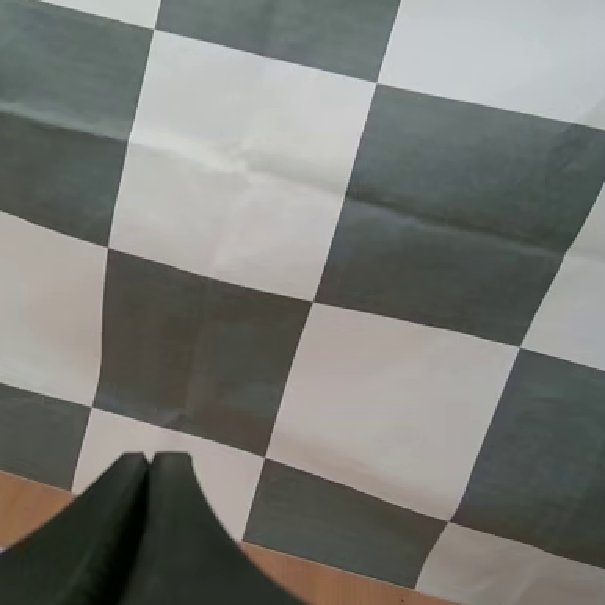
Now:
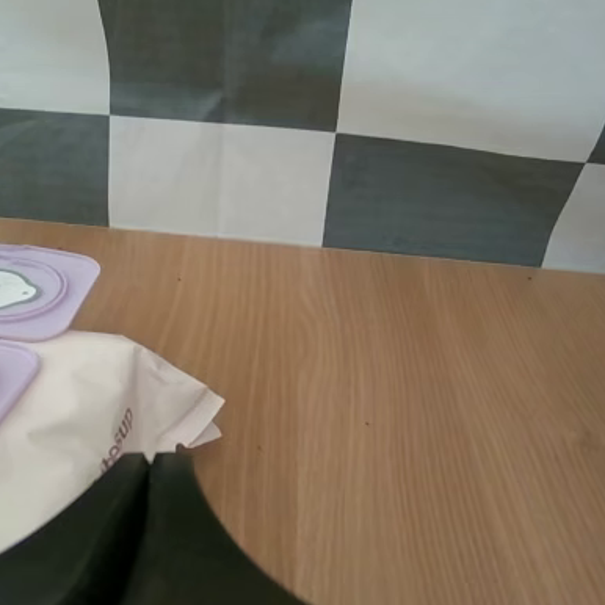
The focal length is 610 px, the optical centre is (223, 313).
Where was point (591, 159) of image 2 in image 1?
[453, 520]
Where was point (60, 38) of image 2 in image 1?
[67, 349]
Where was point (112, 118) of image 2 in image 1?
[93, 409]
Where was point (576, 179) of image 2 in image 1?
[441, 531]
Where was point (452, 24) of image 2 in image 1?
[356, 409]
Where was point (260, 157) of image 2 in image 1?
[204, 463]
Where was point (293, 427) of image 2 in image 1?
out of view
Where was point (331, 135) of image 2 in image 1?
[261, 458]
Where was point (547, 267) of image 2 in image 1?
[419, 590]
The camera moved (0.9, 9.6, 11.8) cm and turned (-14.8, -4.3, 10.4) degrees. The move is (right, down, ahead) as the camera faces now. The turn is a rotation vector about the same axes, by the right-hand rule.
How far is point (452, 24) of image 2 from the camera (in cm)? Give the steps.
In image 1: (356, 409)
Lens distortion: small
Without the rotation = (356, 409) rotated by (14.8, 4.3, -10.4) degrees = (406, 221)
Disparity in y = 221 - 24 = 197 px
Pixels from centre = 221 - 313 = -92 px
Depth = (focal length * move down - pixels from centre * move ahead) / disparity = (610 * 9.6 - (-92) * 11.8) / 197 = (5856 - (-1085.6)) / 197 = 6941.6 / 197 = 35.2 cm
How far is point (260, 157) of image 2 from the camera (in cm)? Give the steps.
In image 1: (204, 463)
Lens distortion: small
Without the rotation = (204, 463) rotated by (14.8, 4.3, -10.4) degrees = (262, 300)
Disparity in y = 300 - 157 = 143 px
Pixels from centre = 300 - 313 = -13 px
Depth = (focal length * move down - pixels from centre * move ahead) / disparity = (610 * 9.6 - (-13) * 11.8) / 143 = (5856 - (-153.4)) / 143 = 6009.4 / 143 = 42.0 cm
